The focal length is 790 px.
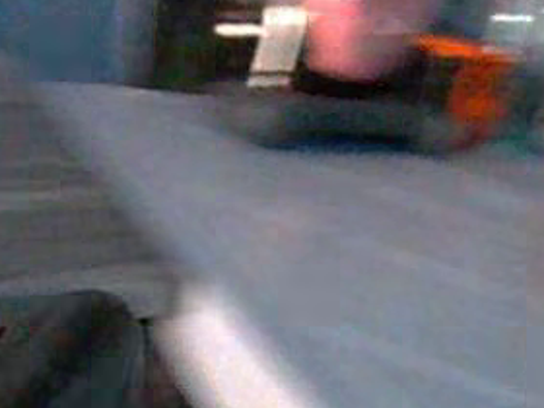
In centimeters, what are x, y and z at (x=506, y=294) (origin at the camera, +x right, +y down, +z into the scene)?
(11.4, 4.4, 37.2)

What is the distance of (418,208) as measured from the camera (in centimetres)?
48.2

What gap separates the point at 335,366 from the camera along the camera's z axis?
28.5 centimetres

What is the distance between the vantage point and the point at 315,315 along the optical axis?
1.053 ft

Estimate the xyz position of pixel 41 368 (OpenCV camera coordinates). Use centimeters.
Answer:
(-2.2, 1.6, 7.8)

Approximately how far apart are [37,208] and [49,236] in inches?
1.18

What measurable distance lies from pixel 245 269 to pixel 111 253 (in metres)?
0.058

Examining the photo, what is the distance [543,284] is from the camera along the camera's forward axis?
394 millimetres

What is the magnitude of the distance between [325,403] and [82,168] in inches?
9.29

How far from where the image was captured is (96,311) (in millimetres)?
93

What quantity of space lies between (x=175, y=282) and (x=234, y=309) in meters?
0.032

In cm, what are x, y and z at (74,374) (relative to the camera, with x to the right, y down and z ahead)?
(-1.9, 1.7, 7.9)

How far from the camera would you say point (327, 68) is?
65.4 cm

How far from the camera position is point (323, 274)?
360 mm

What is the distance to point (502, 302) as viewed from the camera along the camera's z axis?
361 mm

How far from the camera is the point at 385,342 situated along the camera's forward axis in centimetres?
30.6
